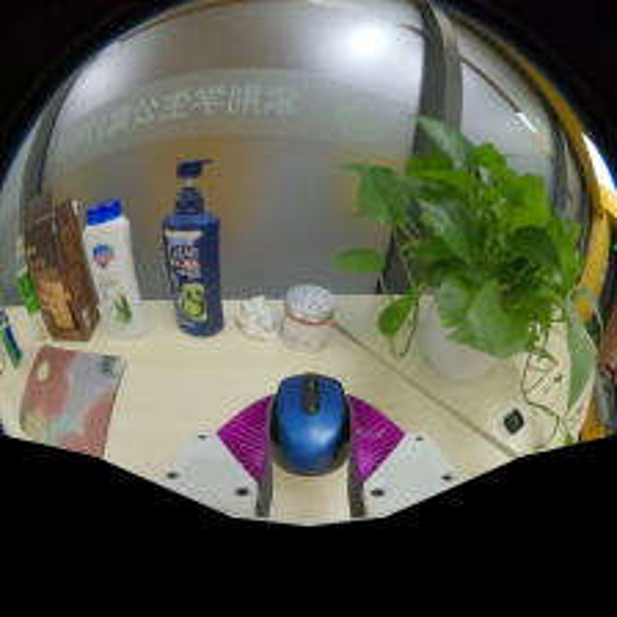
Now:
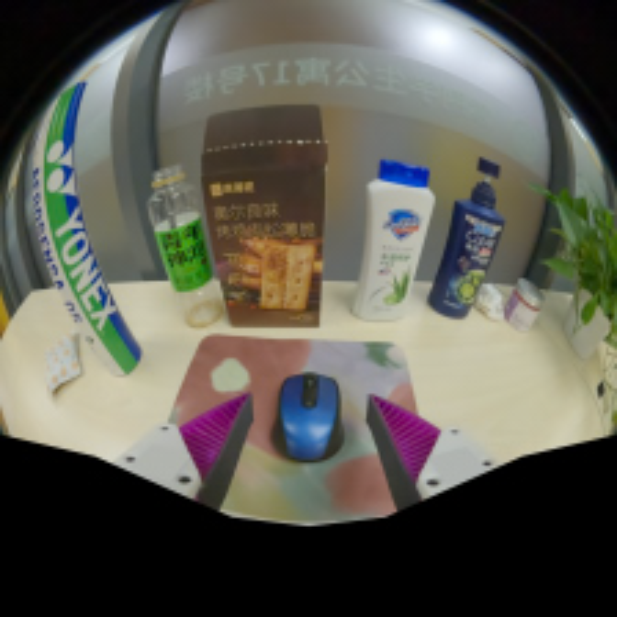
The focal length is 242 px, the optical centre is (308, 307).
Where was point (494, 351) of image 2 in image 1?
[228, 374]
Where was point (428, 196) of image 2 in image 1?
[118, 226]
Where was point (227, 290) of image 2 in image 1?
[43, 314]
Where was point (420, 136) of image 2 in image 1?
[198, 151]
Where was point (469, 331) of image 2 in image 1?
[208, 350]
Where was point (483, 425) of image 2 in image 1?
[165, 450]
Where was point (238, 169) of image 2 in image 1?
[31, 239]
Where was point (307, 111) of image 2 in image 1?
[49, 194]
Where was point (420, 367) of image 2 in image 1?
[130, 381]
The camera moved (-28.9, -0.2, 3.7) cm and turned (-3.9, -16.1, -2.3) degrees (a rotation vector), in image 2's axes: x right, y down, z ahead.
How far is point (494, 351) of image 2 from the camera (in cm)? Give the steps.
Same point in image 1: (228, 374)
Lens distortion: too large to triangulate
Depth: about 26.7 cm
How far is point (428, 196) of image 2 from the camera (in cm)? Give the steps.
Same point in image 1: (118, 226)
Lens distortion: too large to triangulate
Depth: about 21.2 cm
